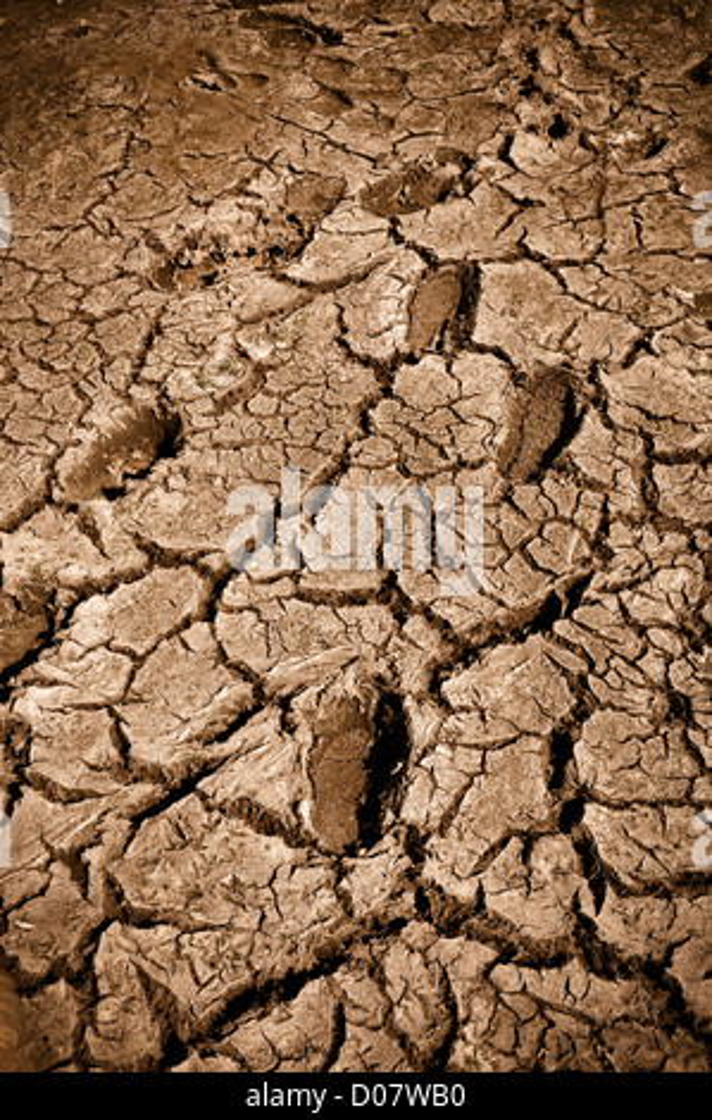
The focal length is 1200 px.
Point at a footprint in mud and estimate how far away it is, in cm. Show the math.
Location: (353, 763)
Edges: (341, 851), (367, 682)
Size in pixels = √((367 - 341)² + (851 - 682)²) = 171 px
Actual size ≈ 22.0 cm
Depth = focal length · actual size / size in pixels = 1200 · 22.0 / 171 = 154.4 cm
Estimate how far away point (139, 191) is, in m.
2.140
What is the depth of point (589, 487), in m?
1.728
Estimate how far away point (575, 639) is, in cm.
160.2
